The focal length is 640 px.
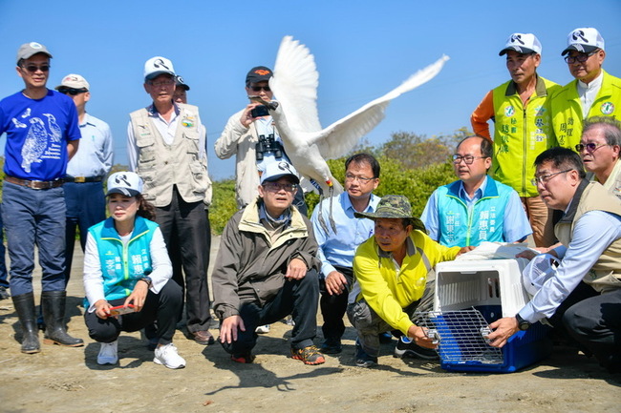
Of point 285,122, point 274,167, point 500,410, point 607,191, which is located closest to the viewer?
point 500,410

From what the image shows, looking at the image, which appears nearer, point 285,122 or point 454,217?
point 454,217

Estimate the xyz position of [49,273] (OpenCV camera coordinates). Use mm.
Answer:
(-1943, 497, 4777)

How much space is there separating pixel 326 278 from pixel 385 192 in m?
6.34

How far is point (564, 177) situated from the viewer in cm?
365

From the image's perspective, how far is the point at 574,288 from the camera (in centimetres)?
377

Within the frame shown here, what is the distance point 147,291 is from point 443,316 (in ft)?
6.38

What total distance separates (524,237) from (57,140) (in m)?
3.46

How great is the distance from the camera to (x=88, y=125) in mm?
5703

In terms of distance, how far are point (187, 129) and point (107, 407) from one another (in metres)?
2.44

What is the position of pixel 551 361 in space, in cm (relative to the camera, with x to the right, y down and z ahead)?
(151, 98, 403)

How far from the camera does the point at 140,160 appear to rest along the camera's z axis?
5.09 m

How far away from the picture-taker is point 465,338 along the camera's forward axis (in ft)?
12.7

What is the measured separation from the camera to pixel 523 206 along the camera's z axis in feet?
14.9

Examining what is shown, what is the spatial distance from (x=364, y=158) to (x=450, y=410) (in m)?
2.16

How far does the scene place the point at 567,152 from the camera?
3.68 meters

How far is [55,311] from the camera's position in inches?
188

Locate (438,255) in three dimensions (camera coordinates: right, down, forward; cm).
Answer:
(83, 32, 419)

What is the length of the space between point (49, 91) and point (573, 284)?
3.91 metres

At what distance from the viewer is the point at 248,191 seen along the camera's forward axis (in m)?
5.50

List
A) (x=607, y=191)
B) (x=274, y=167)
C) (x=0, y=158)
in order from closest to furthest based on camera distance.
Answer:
(x=607, y=191) < (x=274, y=167) < (x=0, y=158)

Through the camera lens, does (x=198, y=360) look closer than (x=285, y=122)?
Yes

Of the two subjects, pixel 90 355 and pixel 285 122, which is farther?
pixel 285 122
